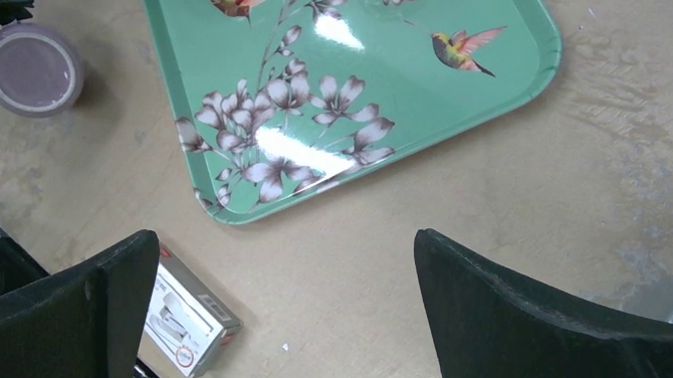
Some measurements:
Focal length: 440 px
**For reaching the tray at [327, 74], does the small box at [192, 326] go up or down in the picture?**
up

**Against the small box at [192, 326], is the tray at [327, 74] positioned right or left in this shot?**
right

**Does 8 centimeters of forward motion overshoot the small box at [192, 326], in terms of where the gripper's fingertips end up?**
Yes.

**Does a forward move of 40 centimeters take the gripper's fingertips past the tray at [327, 74]?**
Yes.

